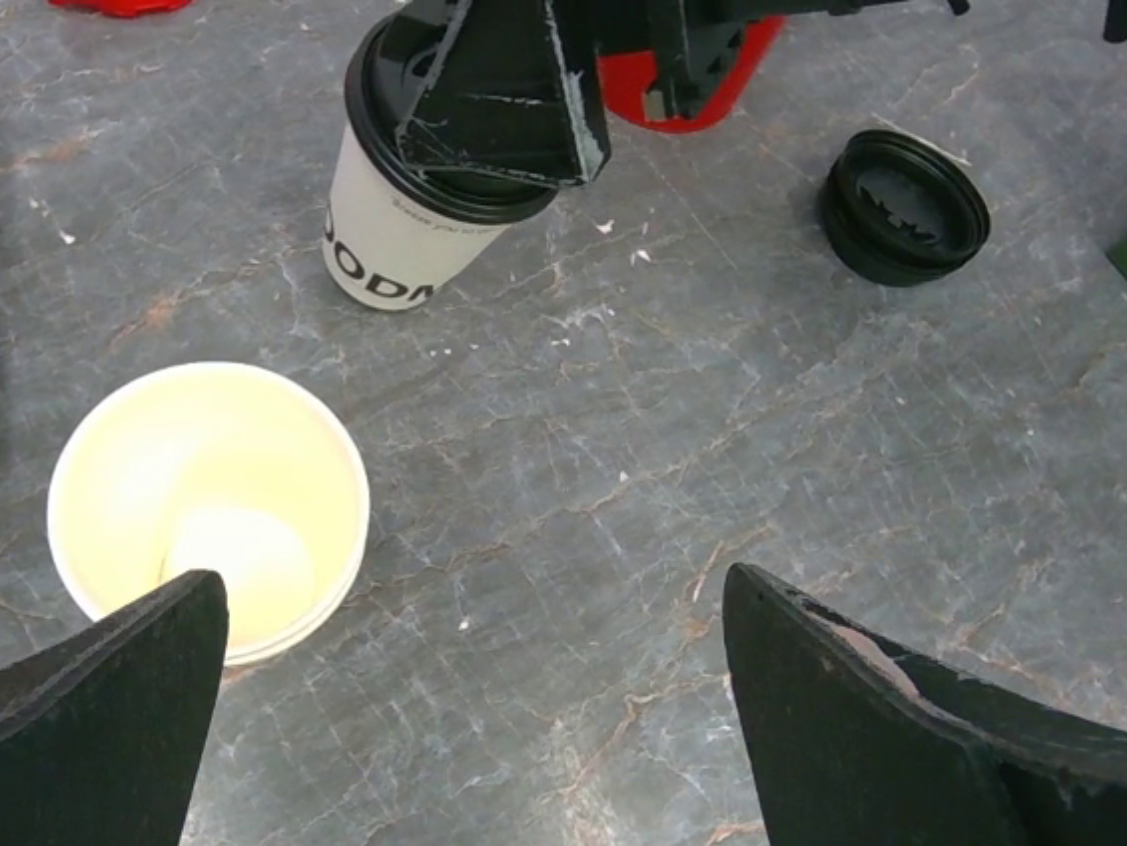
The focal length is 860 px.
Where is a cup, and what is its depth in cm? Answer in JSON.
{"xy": [206, 477], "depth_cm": 30.1}
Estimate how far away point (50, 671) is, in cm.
9.9
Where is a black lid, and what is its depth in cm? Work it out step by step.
Location: (906, 218)
Opposite edges: (842, 156), (954, 268)
Span in the image = sqrt((954 - 842)^2 + (268 - 156)^2) = 158 px
Actual span: about 8.6 cm
Distance from the camera = focal length * actual span / span in the image = 860 * 8.6 / 158 = 46.8 cm
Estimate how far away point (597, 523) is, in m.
0.404
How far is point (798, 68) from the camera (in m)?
0.531
